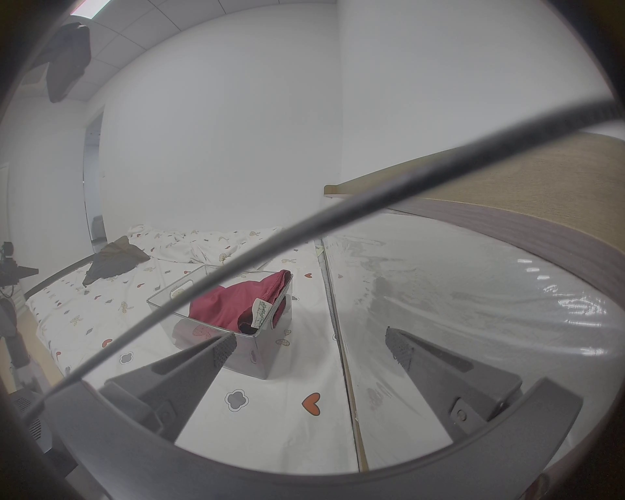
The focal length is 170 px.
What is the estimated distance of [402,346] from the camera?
0.078 metres

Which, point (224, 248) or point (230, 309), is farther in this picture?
point (224, 248)

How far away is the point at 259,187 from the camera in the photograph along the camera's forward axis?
128.9 centimetres

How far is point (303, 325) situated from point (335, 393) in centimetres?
21.4

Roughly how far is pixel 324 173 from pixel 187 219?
1301 mm

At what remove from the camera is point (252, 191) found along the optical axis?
51.06 inches

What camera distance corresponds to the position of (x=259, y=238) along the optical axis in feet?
3.698

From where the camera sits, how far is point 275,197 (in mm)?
1320

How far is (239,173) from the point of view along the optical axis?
1.248m

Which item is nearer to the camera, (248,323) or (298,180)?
(248,323)

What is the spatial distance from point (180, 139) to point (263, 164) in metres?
0.874

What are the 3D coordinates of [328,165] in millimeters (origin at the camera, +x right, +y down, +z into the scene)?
(134, -685, 1269)

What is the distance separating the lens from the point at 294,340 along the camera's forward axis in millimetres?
402

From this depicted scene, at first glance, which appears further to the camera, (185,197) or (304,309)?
(185,197)

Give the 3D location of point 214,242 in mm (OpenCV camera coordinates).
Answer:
(-683, -56, 1079)

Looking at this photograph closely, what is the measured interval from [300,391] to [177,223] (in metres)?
1.748

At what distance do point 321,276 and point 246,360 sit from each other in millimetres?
499

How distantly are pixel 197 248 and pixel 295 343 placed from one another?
0.839 m

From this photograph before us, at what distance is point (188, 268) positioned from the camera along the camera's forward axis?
79.5cm

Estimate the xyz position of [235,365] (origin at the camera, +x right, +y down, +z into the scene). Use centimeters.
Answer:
(-15.8, 23.8, 29.1)

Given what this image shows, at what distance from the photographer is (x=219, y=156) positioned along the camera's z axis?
1193mm

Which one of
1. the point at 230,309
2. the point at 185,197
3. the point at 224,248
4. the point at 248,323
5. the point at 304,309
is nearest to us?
the point at 248,323

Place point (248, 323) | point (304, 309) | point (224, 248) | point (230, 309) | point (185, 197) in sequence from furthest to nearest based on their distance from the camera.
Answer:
point (185, 197)
point (224, 248)
point (304, 309)
point (230, 309)
point (248, 323)
